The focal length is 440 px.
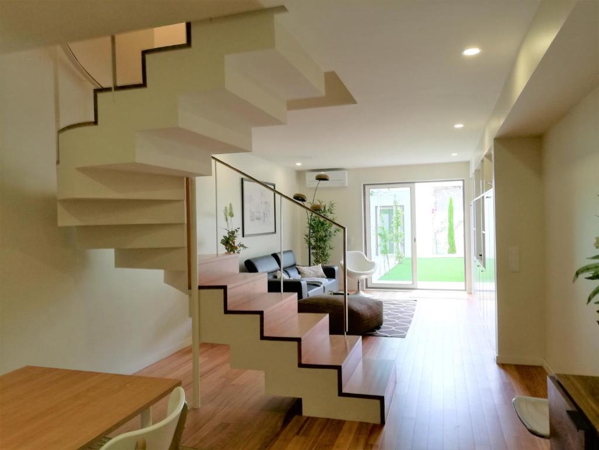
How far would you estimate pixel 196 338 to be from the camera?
3350 mm

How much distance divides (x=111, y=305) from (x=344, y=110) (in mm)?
2886

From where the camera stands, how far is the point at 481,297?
19.7 feet

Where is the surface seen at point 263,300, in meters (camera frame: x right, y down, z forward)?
(-0.29, 0.61, 3.53)

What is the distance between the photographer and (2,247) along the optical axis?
2.90m

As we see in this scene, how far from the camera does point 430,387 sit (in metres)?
3.68

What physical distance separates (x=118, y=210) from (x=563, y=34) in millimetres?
2817

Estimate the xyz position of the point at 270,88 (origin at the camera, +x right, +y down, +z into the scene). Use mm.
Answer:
(-183, -862, 2766)

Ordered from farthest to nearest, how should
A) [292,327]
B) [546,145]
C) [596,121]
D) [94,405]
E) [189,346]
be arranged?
1. [189,346]
2. [546,145]
3. [292,327]
4. [596,121]
5. [94,405]

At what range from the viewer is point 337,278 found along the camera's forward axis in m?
8.26

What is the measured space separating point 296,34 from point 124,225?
1.86 meters

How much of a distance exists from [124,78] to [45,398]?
3.01m

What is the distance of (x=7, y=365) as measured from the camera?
2941 millimetres

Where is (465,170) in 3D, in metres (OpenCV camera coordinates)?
(3.19, -1.04, 8.38)

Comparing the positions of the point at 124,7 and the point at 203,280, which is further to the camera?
the point at 203,280

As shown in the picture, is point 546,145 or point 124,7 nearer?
point 124,7

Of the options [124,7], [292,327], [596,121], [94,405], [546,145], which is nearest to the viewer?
[94,405]

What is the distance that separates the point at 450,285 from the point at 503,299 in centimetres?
477

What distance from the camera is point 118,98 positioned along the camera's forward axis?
8.06 feet

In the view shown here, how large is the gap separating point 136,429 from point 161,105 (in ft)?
7.08

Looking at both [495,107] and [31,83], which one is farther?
[495,107]

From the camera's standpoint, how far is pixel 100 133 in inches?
97.7

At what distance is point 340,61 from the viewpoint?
304 cm
